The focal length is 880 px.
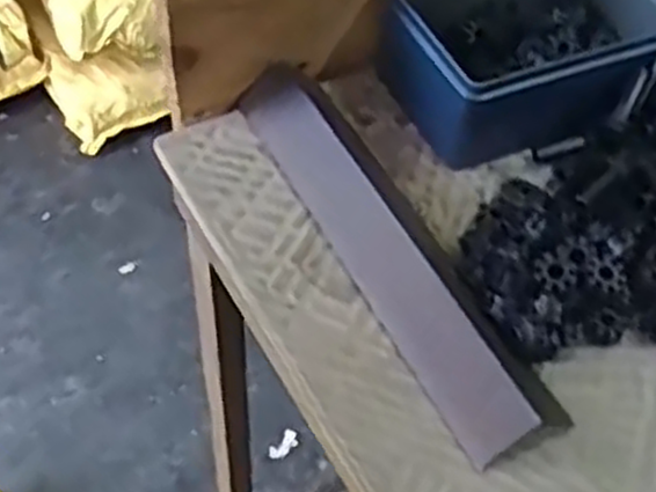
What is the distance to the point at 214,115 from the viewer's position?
0.50 metres

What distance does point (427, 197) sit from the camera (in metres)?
0.47

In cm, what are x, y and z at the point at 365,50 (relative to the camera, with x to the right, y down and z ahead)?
(2.2, -11.7, 51.6)

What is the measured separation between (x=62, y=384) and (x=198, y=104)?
3.073ft

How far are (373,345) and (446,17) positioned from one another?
0.21 meters

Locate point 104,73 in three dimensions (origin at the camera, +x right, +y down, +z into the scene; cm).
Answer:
(-40.5, -31.4, 159.1)

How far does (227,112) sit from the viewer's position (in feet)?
1.63

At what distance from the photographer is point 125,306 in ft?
4.45

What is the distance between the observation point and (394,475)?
36.8cm

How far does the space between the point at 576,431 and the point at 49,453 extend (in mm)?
1049

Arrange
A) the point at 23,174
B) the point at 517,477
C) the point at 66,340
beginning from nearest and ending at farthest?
the point at 517,477, the point at 66,340, the point at 23,174

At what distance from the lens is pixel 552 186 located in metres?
0.45

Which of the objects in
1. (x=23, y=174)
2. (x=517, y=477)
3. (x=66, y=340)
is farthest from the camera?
(x=23, y=174)

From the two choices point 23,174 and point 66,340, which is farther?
point 23,174

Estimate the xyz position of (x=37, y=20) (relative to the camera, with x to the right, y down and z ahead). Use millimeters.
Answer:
(-578, -450, 1741)

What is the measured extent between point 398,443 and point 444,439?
2.0 cm

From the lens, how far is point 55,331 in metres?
1.37

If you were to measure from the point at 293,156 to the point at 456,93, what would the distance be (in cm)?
9.4

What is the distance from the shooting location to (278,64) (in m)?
0.49

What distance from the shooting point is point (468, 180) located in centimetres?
47.9

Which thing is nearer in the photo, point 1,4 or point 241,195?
point 241,195

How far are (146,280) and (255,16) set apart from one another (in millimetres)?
1040

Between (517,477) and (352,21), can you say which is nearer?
(517,477)
